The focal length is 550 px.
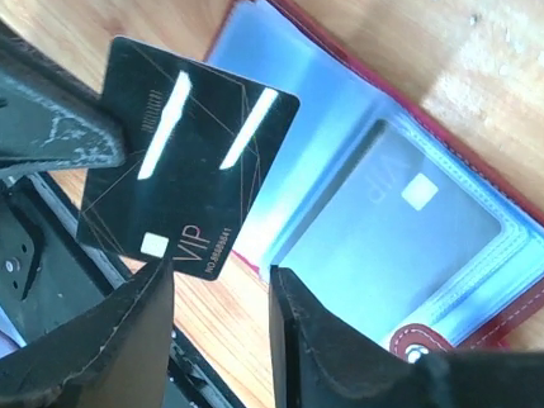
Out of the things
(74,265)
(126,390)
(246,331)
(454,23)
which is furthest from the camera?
(74,265)

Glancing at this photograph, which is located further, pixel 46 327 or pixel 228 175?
pixel 46 327

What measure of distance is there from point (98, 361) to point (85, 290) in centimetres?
28.8

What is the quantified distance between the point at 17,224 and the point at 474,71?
0.31 metres

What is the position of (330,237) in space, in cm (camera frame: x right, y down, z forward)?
(2.2, 1.3, 21.1)

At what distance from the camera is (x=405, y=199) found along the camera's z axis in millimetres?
189

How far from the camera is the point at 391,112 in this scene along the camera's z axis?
7.31 inches

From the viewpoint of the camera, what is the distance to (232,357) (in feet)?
0.91

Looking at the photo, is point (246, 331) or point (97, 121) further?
point (246, 331)

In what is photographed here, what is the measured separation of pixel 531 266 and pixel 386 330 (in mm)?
58

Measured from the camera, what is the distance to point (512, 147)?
0.17 meters

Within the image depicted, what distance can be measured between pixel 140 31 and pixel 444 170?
162mm

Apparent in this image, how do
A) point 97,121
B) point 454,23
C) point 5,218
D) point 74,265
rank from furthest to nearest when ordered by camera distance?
point 5,218 → point 74,265 → point 454,23 → point 97,121

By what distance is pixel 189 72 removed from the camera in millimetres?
150

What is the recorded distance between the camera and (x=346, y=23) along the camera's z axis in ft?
0.64

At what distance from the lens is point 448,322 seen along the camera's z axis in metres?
0.19

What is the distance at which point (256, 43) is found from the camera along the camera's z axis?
0.21 metres

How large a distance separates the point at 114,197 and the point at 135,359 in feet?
0.27

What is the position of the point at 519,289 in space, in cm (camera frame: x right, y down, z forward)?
(7.7, 2.7, 17.5)

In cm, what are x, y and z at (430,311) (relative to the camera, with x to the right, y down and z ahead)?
(5.5, 3.8, 19.3)

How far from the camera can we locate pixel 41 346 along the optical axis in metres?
0.09

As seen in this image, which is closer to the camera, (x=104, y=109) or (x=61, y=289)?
(x=104, y=109)

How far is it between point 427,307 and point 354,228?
3.8 centimetres
